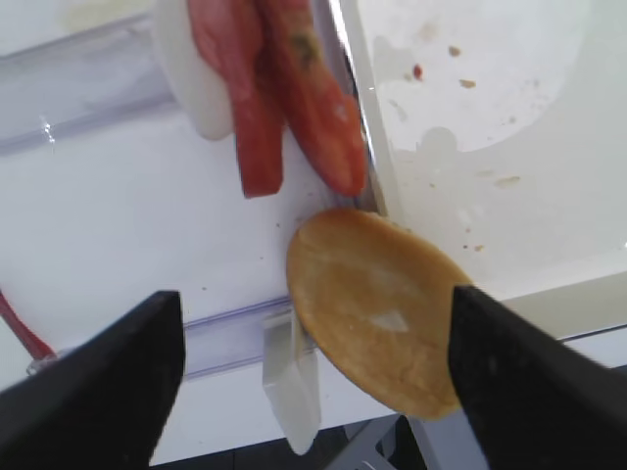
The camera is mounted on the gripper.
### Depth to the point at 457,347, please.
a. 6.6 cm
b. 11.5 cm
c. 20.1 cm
b

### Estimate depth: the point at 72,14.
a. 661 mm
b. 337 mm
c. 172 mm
c

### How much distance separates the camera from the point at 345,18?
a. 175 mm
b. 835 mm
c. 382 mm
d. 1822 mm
a

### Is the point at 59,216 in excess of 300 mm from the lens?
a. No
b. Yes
a

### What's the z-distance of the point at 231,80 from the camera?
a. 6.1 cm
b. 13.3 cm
b

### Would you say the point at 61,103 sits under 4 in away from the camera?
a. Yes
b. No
b

